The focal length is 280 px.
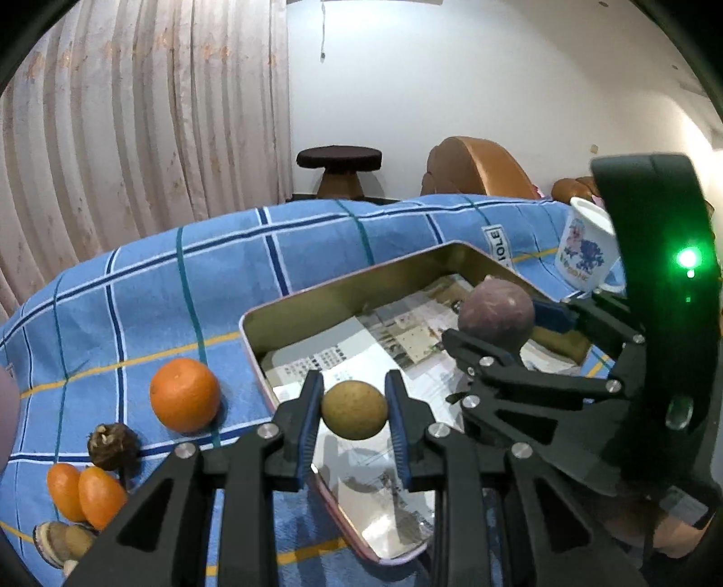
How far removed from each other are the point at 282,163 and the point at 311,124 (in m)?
0.434

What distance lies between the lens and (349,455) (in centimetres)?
13.6

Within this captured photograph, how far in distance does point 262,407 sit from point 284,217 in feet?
0.507

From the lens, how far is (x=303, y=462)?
2.72 inches

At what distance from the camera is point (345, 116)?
188.5cm

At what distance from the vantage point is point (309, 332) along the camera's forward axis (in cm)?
19.7

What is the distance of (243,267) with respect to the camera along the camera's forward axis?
0.677 ft

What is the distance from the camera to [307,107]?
6.010 feet

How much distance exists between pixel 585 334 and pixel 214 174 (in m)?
1.581

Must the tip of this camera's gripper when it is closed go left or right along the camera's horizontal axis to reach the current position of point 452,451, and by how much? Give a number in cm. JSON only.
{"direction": "right", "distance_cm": 2.7}

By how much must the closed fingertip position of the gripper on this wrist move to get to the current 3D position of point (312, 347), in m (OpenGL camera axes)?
(-0.029, 0.007, -0.063)

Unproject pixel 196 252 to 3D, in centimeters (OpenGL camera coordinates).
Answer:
(-12.9, 4.7, -19.8)

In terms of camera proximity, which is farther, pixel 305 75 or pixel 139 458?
pixel 305 75

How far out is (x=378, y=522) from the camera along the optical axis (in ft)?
0.351

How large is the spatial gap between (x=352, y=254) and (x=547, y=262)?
0.274 m

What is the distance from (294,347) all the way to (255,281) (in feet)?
0.207

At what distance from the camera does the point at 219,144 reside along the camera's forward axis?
118.1 cm

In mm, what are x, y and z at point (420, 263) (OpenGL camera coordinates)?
(55, 37, -218)

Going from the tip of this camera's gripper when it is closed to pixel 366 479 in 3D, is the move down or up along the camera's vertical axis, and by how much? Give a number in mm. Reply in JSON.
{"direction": "down", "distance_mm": 55}

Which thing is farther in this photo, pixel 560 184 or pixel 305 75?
pixel 560 184

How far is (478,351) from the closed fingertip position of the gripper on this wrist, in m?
0.066

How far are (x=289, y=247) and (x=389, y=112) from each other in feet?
7.471

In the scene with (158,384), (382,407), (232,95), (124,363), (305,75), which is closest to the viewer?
(382,407)

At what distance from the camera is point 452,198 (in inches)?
11.27

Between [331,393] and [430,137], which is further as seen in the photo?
[430,137]

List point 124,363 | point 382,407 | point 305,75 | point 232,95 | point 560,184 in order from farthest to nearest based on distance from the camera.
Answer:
point 560,184 > point 305,75 > point 232,95 > point 124,363 > point 382,407

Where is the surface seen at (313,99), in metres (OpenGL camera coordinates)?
(-0.333, 1.727, -1.785)
